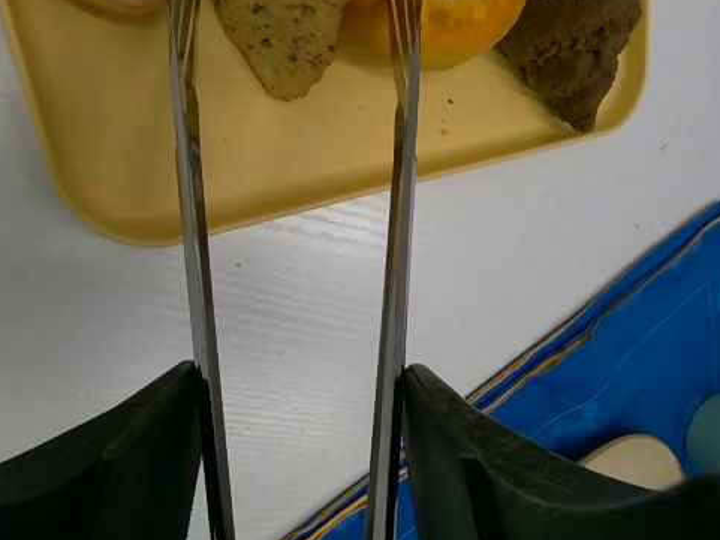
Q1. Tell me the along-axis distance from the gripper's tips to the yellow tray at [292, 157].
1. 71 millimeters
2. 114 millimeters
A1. 2.

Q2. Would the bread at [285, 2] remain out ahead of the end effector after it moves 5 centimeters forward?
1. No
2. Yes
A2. 2.

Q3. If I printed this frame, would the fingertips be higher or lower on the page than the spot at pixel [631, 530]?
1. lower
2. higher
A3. 2.

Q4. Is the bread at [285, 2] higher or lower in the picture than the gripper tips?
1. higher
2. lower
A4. 1.

